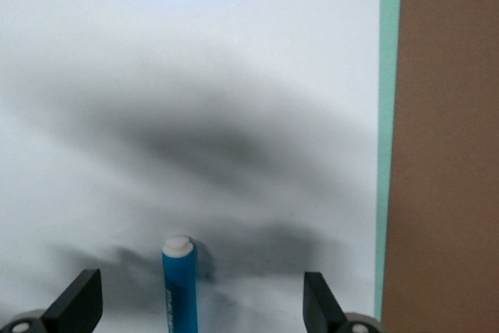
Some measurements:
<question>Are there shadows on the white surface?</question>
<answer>Yes, there are.</answer>
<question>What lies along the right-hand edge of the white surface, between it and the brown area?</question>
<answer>A strip of green tape is between the white surface and the brown area.</answer>
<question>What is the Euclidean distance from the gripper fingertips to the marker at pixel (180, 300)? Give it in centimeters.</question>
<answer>2.0 cm</answer>
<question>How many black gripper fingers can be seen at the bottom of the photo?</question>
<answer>Two fingers.</answer>
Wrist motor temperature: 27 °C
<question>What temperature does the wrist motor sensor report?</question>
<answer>The wrist motor sensor reports 27 °C.</answer>
